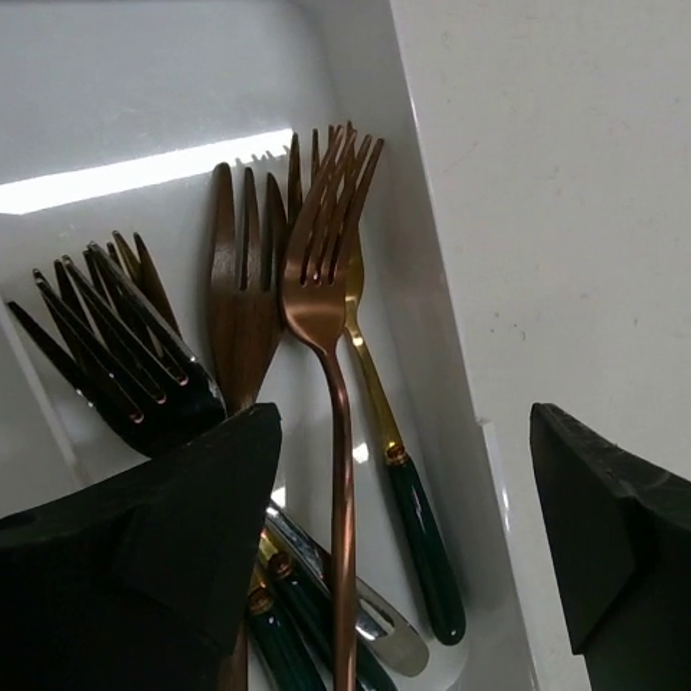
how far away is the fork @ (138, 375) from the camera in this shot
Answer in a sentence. It's 13.7 cm away.
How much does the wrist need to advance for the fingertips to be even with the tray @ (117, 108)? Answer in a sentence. The tray is 4.9 cm ahead.
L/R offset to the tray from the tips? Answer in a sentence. My estimate is 6.7 cm left.
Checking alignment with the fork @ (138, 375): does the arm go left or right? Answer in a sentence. The answer is left.
